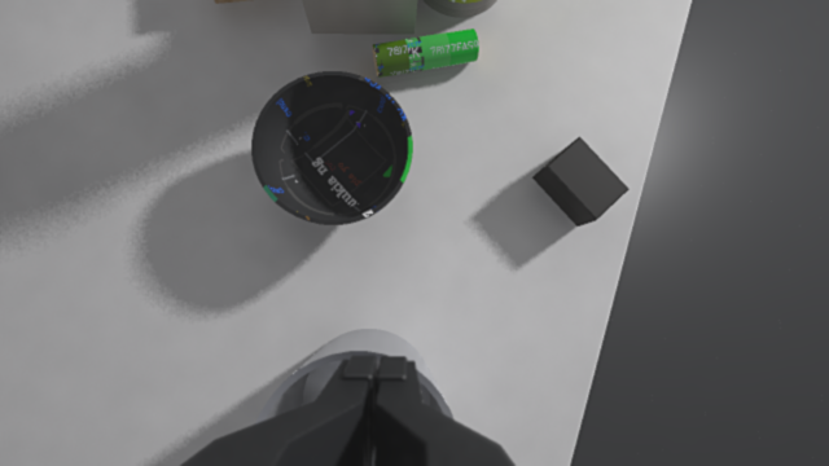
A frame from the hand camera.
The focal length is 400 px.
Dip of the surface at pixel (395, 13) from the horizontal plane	90 degrees
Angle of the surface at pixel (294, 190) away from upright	37 degrees
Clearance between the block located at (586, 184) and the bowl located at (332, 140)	86 millimetres
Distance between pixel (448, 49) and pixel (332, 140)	98 millimetres
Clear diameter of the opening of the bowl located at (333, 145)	86 millimetres
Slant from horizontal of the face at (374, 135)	47 degrees
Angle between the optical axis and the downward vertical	9 degrees
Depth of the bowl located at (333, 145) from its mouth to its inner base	35 millimetres
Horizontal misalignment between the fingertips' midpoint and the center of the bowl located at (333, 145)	116 millimetres
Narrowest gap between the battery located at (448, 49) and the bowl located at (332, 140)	28 millimetres
